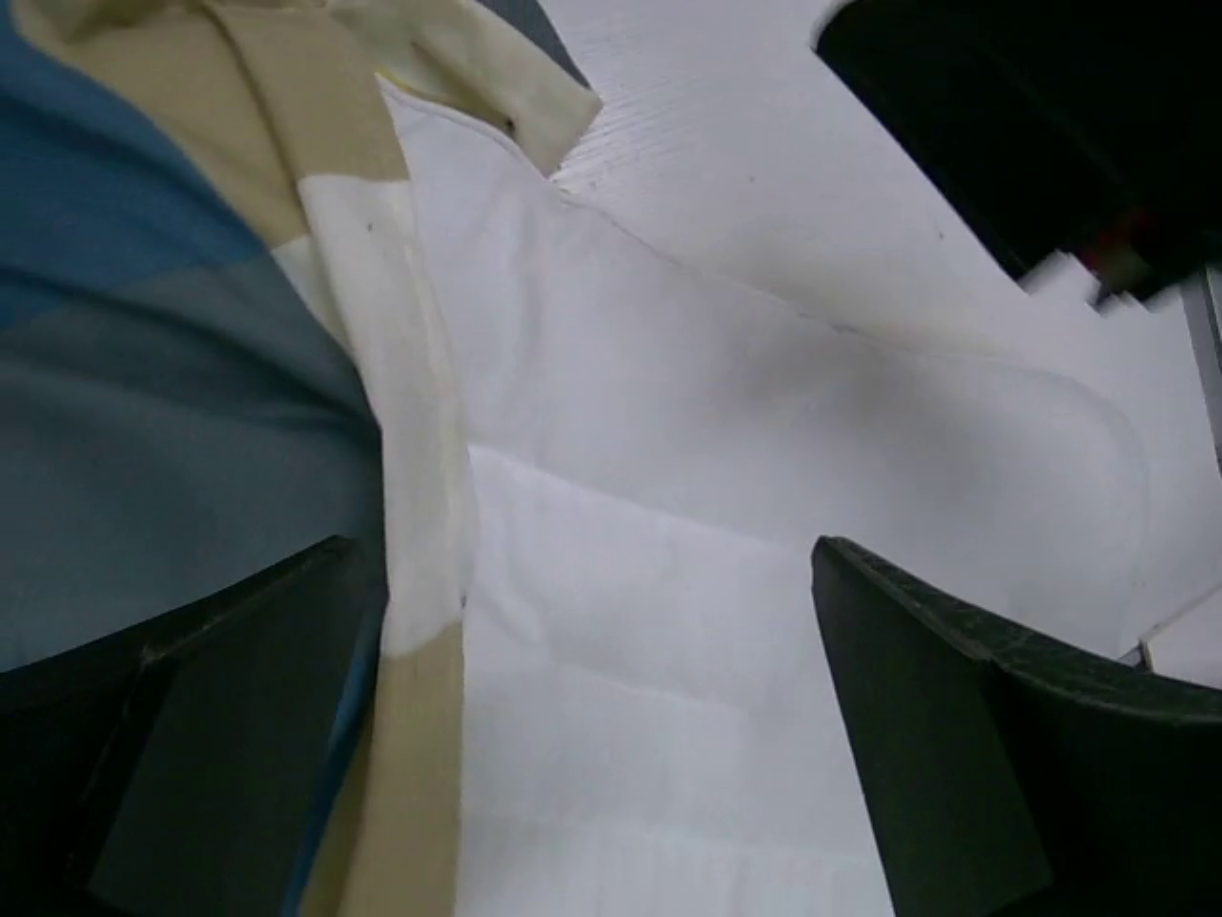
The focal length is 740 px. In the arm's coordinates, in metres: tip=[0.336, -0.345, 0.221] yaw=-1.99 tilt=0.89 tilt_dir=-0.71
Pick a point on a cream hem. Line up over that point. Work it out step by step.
Cream hem: at (422, 575)
Spot straight below the gripper: (472, 490)
Offset right in the image ≈ -0.023 m
Offset up in the image ≈ -0.033 m
Image right, in the arm's axes = (cos(yaw), sin(yaw)) = (cos(-1.99), sin(-1.99)) = (-0.407, -0.913)
Image up, in the arm's axes = (-sin(yaw), cos(yaw)) = (0.913, -0.407)
Move = offset right × image right + offset up × image up = -0.023 × (-0.407, -0.913) + (-0.033) × (0.913, -0.407) = (-0.021, 0.034) m
Target = tip + move = (0.336, -0.345) + (-0.021, 0.034) = (0.315, -0.311) m
Length of the move = √((-0.021)² + 0.034²) = 0.040 m
Lined up already (within 0.02 m)? 0.040 ≥ 0.02, so no
